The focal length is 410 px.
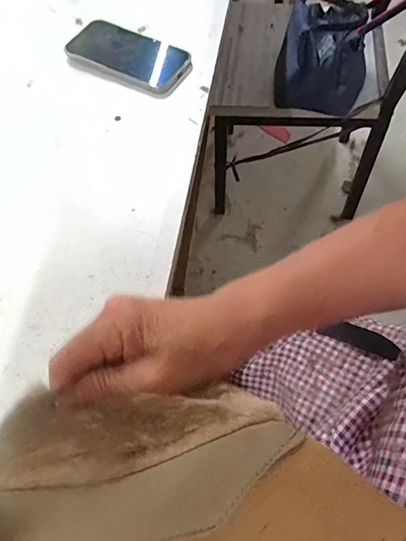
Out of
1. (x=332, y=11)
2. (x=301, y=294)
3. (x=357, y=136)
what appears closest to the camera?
(x=301, y=294)

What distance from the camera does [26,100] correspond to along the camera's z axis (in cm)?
50.1

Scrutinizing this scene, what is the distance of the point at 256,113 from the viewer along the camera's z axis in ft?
2.909

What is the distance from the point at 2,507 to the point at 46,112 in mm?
468

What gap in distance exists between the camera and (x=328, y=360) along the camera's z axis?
19.54 inches

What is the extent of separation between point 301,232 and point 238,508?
1.144 m

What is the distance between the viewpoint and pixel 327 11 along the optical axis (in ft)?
2.776

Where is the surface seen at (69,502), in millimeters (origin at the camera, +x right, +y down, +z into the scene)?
(-44, 76, 133)

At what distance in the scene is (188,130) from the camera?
46.7 centimetres

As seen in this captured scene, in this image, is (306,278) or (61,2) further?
(61,2)

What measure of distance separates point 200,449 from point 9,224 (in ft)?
1.173

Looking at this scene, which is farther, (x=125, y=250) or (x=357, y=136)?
(x=357, y=136)

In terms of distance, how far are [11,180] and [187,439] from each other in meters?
0.407

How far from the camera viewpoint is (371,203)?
1283 mm

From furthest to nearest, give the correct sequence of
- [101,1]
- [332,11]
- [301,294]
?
[332,11] → [101,1] → [301,294]

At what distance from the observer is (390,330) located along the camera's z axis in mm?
483

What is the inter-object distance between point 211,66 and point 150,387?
1.414 feet

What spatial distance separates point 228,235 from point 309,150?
38.2 centimetres

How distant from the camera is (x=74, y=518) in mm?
132

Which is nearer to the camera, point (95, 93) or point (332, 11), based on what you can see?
point (95, 93)

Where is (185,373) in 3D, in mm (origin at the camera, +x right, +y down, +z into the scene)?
(-10, 58, 228)

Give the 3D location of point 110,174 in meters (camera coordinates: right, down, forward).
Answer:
(-0.102, -0.105, 0.446)

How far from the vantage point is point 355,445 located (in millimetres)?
398
